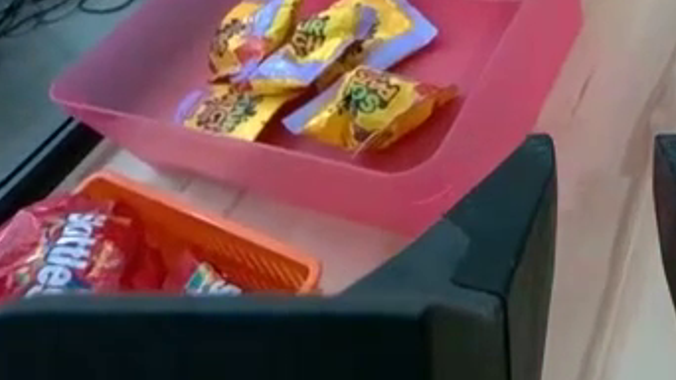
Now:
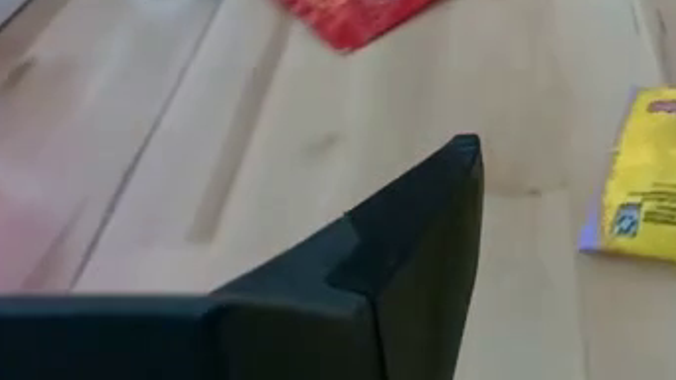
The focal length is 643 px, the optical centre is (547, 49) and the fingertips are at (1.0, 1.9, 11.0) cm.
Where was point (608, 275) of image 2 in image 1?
out of view
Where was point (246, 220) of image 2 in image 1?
out of view
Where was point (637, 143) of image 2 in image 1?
out of view
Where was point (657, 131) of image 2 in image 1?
out of view
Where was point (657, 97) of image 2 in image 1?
out of view
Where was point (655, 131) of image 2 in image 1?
out of view
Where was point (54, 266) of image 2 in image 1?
[670, 83]
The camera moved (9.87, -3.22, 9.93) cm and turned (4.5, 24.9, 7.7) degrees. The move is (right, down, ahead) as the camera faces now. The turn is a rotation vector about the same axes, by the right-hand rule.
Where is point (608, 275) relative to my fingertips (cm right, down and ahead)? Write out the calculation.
Same point in image 1: out of view, so can't triangulate
Estimated depth ≈ 21.6 cm
Right of the camera = (x - centre x) × depth / focal length = (608 - 547) × 21.6 / 643 = 2.0 cm
Down from the camera = (y - centre y) × depth / focal length = (275 - 49) × 21.6 / 643 = 7.6 cm
From the fingertips = (right, down, depth) - fingertips = (2.0, 7.6, 21.6) - (1.0, 1.9, 11.0) = (1.0, 5.7, 10.6) cm
If I closed now, would that point be between the fingertips? no
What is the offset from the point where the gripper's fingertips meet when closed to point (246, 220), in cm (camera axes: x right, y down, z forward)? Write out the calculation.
Same point in image 1: out of view, so can't triangulate
Estimated depth ≈ 23.9 cm
Right of the camera = (x - centre x) × depth / focal length = (246 - 547) × 23.9 / 643 = -11.2 cm
Down from the camera = (y - centre y) × depth / focal length = (220 - 49) × 23.9 / 643 = 6.4 cm
From the fingertips = (right, down, depth) - fingertips = (-11.2, 6.4, 23.9) - (1.0, 1.9, 11.0) = (-12.2, 4.5, 12.9) cm
If I closed now, would that point be between the fingertips? no
